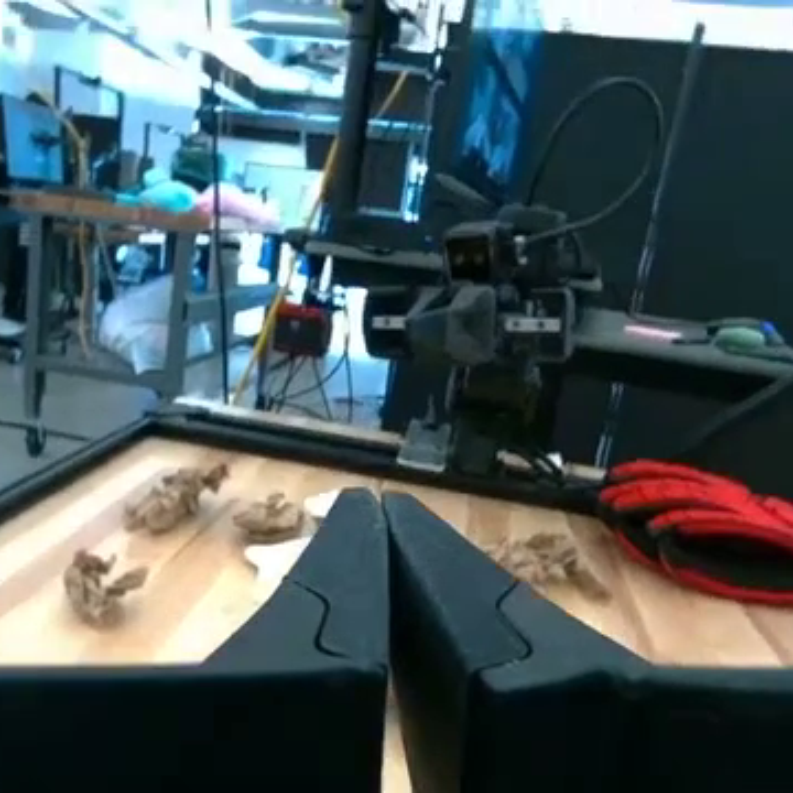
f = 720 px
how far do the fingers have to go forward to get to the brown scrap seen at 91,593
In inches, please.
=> 11.4
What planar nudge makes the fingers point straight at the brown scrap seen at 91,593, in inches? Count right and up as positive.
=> [-6.3, -8.4]
